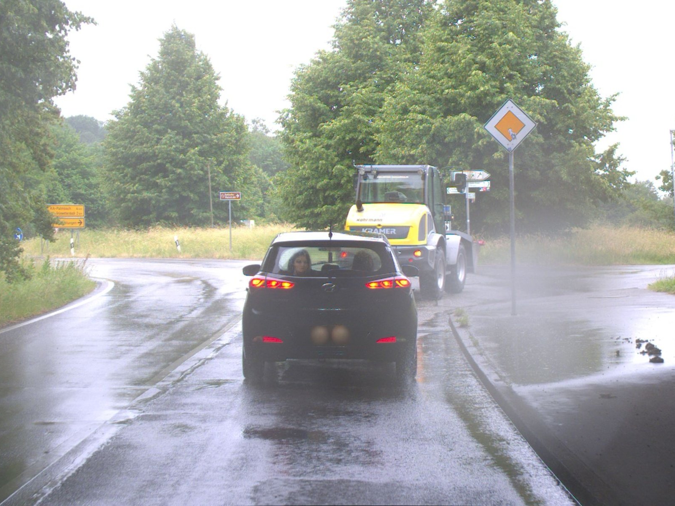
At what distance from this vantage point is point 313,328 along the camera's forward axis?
13.4 metres

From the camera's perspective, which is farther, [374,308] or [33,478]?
[374,308]

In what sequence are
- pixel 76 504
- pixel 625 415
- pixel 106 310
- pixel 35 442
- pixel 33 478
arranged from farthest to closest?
pixel 106 310 → pixel 625 415 → pixel 35 442 → pixel 33 478 → pixel 76 504

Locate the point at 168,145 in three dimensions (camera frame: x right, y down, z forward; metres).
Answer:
(-8.83, -5.57, 75.68)

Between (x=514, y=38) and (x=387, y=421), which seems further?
(x=514, y=38)

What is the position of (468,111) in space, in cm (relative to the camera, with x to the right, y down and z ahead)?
(476, -511, 5241)

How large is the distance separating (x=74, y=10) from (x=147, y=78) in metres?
59.7

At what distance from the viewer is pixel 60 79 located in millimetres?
20292

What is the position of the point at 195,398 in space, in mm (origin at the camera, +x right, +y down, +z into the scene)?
(-1270, 1292, 12914)

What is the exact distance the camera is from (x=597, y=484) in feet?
26.3

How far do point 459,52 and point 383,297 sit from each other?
40.4 metres

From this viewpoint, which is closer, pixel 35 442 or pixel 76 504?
pixel 76 504

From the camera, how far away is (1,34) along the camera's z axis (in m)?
20.0

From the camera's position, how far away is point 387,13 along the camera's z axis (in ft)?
201

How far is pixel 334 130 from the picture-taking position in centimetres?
6134

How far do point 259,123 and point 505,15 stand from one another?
2984 cm

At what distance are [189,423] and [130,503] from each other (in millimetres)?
3187

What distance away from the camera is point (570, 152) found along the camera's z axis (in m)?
50.5

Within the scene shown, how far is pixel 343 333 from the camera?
13.4 metres

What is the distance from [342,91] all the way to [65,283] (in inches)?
1305

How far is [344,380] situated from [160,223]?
6447 cm

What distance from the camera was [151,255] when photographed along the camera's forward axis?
208 feet

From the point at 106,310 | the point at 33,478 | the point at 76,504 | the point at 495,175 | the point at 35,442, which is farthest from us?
the point at 495,175
